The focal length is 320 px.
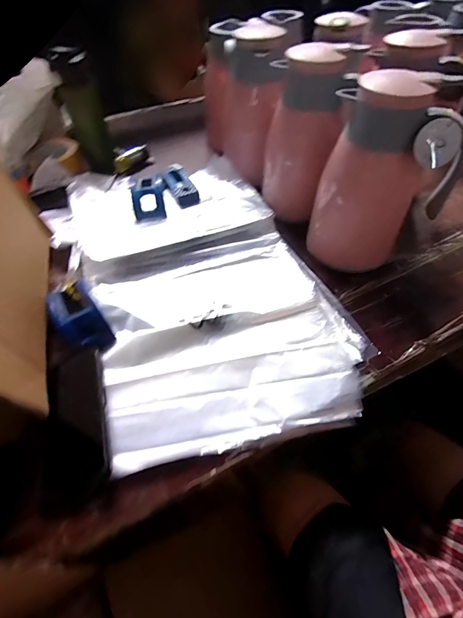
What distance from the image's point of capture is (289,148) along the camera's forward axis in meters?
0.572

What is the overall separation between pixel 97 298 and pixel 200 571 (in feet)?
1.351

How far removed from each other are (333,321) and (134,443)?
1.002 feet

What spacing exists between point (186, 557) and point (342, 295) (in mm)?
434

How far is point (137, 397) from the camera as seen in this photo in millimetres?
398

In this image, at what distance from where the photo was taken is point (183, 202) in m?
0.659

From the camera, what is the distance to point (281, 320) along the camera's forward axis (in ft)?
1.510

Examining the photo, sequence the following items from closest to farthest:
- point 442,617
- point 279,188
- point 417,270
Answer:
point 442,617, point 417,270, point 279,188

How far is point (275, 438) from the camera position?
370mm

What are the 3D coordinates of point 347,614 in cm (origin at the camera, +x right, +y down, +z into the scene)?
(12.3, 32.4, 34.4)

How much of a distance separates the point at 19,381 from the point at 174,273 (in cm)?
26.0

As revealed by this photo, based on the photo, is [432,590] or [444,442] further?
[444,442]

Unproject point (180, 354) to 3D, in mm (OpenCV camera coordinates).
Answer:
(-68, 61, 431)

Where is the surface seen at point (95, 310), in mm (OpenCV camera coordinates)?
(-185, 2, 444)

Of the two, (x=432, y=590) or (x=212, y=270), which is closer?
(x=432, y=590)

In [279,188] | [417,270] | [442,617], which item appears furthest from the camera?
[279,188]

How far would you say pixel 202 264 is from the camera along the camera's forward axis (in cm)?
53.9

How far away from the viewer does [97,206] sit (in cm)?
63.4

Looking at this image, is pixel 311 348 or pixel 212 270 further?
pixel 212 270

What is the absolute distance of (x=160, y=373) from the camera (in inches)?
16.41

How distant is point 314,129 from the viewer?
0.535 metres

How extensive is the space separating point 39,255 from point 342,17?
64.8 centimetres

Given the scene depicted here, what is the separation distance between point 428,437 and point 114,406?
0.530 metres
